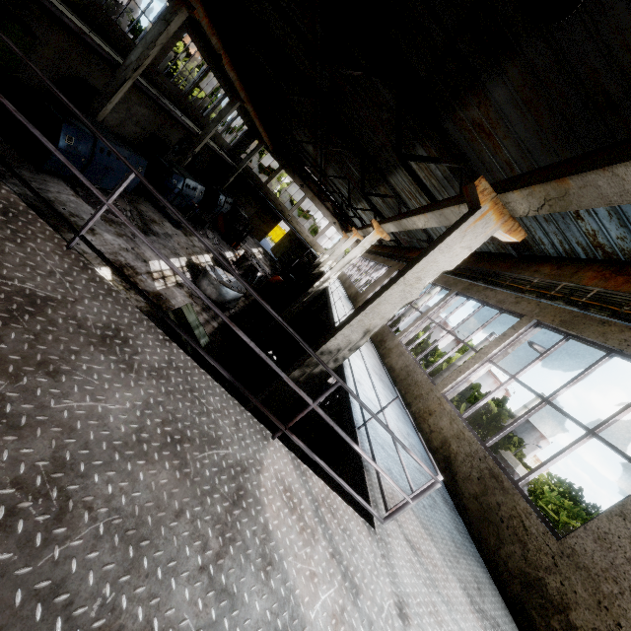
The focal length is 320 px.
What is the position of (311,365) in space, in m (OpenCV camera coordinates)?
(-0.08, 0.90, 5.72)

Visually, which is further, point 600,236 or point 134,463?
point 600,236

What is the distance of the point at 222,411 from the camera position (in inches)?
80.9

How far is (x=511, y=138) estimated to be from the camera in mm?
6551

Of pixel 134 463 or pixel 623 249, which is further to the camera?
pixel 623 249

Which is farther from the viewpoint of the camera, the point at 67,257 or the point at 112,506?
the point at 67,257

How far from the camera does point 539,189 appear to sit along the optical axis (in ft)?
13.5

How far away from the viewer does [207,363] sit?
10.2 meters

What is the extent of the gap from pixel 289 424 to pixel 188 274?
43.6 ft

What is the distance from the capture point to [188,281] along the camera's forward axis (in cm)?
203

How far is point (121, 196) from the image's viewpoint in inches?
519

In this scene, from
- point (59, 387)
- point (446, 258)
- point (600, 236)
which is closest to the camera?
point (59, 387)

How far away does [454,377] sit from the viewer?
7.45 metres

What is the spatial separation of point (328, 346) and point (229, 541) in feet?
14.0

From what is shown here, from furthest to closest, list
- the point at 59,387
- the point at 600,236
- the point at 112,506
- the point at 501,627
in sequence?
the point at 600,236 → the point at 501,627 → the point at 59,387 → the point at 112,506

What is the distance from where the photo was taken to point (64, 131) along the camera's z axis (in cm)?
1027

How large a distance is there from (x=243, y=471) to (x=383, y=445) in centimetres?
295

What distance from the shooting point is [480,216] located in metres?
5.10

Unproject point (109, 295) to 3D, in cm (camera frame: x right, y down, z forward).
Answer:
(-130, -13, 199)

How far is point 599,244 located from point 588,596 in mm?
6354

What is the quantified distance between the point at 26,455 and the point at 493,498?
5.55 m

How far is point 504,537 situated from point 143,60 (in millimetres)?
19303

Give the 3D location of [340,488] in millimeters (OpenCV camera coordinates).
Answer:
(585, 4028, 7344)
